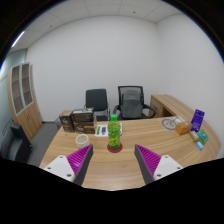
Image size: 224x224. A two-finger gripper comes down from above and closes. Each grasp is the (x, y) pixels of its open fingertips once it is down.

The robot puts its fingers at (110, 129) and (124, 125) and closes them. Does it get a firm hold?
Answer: No

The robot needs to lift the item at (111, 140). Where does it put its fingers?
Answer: [[107, 124], [120, 120]]

